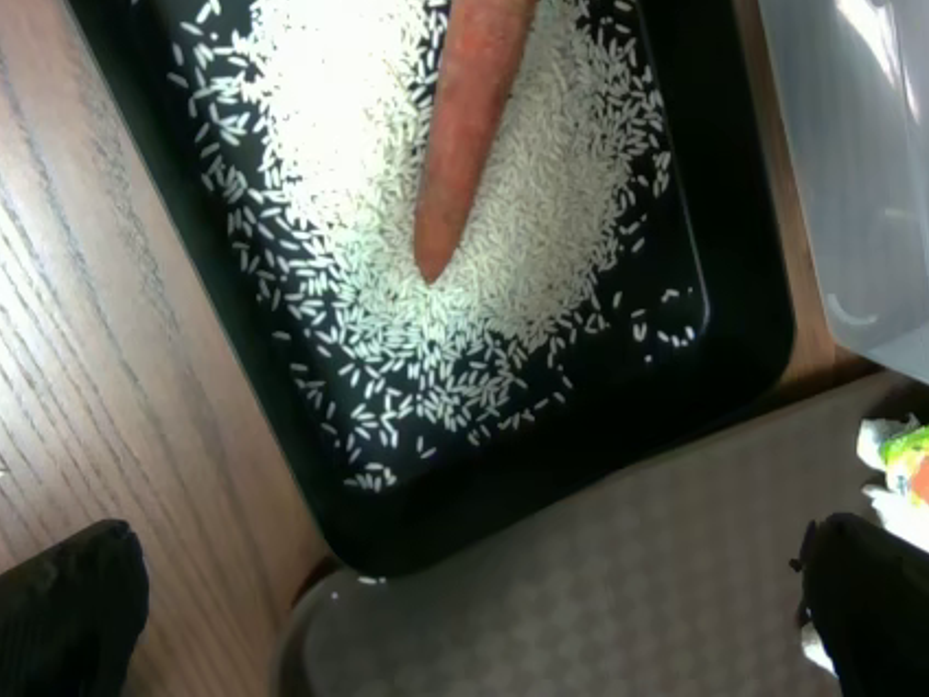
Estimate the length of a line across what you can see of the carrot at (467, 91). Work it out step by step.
Actual size: about 2.3 cm
Endpoints: (439, 86), (508, 98)
Apparent size = sqrt((508 - 439)^2 + (98 - 86)^2) = 70 px
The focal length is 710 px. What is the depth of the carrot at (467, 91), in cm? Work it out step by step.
Distance from the camera = focal length * actual size / apparent size = 710 * 2.3 / 70 = 23.3 cm
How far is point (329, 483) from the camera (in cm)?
26.8
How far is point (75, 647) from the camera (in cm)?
8.1
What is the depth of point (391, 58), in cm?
23.8
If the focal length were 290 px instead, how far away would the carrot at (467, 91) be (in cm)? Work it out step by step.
Distance from the camera = focal length * actual size / apparent size = 290 * 2.3 / 70 = 9.5 cm
